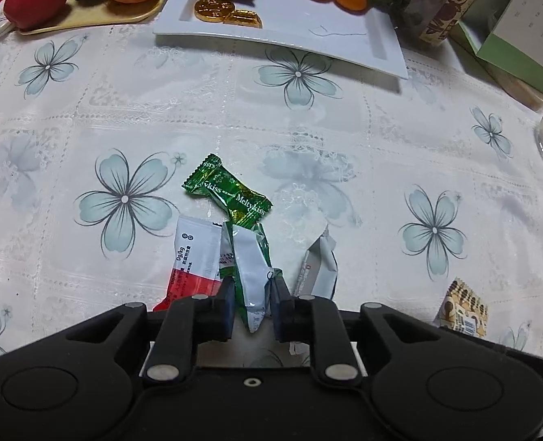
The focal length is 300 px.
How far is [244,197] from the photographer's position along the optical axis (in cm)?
20.2

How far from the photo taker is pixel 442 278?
228 millimetres

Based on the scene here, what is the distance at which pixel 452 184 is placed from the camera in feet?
0.836

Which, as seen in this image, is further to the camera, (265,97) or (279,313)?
(265,97)

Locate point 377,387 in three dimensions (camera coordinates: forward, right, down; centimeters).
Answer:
(5.5, 2.3, 3.5)

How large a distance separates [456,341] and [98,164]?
9.38 inches

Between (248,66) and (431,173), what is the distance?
0.193m

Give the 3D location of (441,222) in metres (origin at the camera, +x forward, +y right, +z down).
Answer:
(0.242, 0.153, 0.002)

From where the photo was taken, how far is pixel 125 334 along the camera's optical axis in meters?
0.075

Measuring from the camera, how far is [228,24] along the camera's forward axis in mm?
234

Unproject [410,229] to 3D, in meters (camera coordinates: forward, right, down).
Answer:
(0.234, 0.116, 0.008)

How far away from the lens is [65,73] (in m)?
0.215

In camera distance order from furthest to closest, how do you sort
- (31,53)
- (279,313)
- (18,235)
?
(31,53), (18,235), (279,313)

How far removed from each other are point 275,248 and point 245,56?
0.176 metres

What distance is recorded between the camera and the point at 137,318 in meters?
0.087

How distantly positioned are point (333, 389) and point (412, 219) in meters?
0.211

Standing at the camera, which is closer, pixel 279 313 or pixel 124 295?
pixel 279 313

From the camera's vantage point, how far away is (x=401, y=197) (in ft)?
0.786

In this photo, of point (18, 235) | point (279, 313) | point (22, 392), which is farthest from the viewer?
point (18, 235)

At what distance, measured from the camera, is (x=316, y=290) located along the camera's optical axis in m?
0.179

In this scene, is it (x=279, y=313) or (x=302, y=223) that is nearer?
(x=279, y=313)

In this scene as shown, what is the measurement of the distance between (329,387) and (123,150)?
8.46 inches

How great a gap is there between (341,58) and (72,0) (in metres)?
0.334
